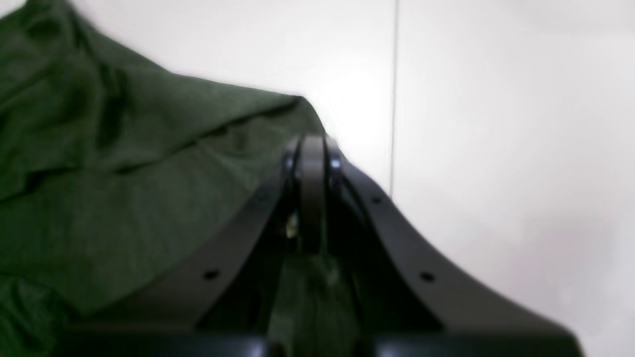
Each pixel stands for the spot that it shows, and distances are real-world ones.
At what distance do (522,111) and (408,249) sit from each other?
0.521 ft

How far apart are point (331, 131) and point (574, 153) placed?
15.1 centimetres

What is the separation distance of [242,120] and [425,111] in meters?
0.115

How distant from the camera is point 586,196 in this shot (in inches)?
6.50

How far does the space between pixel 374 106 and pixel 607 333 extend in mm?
205

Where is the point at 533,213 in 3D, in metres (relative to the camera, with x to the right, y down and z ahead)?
(0.134, 0.022, 0.169)

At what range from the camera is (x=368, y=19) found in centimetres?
17.6

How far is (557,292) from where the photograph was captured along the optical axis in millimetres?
168

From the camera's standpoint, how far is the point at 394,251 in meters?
0.063

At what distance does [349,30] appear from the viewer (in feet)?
0.582

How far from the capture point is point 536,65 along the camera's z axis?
167 mm

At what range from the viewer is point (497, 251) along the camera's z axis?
0.563ft

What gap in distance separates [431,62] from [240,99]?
122mm

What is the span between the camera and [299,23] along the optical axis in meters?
0.180

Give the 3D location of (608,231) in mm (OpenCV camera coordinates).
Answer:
(179, 33, 164)

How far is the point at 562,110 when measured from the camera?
166 millimetres

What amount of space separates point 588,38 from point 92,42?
31.1cm

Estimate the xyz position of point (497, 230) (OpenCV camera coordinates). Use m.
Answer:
(0.113, 0.033, 0.171)
